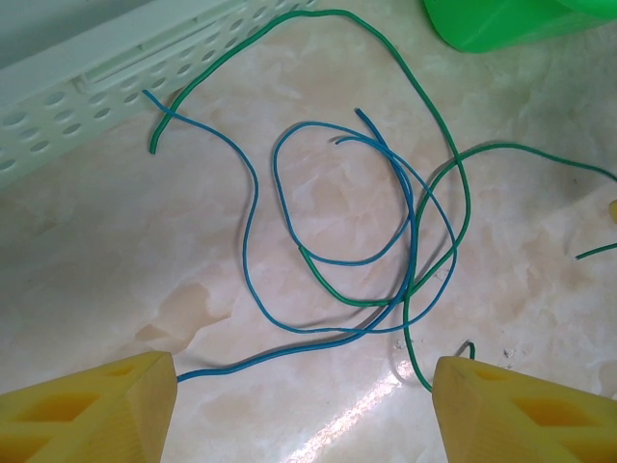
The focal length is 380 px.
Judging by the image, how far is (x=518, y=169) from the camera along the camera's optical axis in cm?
27.8

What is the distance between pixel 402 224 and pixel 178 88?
0.153m

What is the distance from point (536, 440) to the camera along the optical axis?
0.188 feet

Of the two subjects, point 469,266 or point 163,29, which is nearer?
point 163,29

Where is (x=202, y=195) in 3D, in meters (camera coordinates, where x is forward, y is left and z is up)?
(0.202, 0.053, 0.021)

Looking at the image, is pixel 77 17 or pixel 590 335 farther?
pixel 590 335

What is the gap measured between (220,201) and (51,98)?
0.090 m

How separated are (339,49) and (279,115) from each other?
0.216 feet

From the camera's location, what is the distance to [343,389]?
0.690 ft

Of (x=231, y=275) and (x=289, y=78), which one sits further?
(x=289, y=78)

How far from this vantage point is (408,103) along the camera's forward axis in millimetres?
255

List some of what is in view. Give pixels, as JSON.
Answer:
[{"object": "blue cable", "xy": [255, 198]}]

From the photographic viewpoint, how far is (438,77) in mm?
267

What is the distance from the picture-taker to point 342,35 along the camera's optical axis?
0.811 ft

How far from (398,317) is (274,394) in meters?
0.086

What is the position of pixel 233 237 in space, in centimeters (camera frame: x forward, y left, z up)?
(20.4, 3.7, -0.2)

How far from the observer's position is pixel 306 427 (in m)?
0.201

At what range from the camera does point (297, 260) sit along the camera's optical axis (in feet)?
0.700
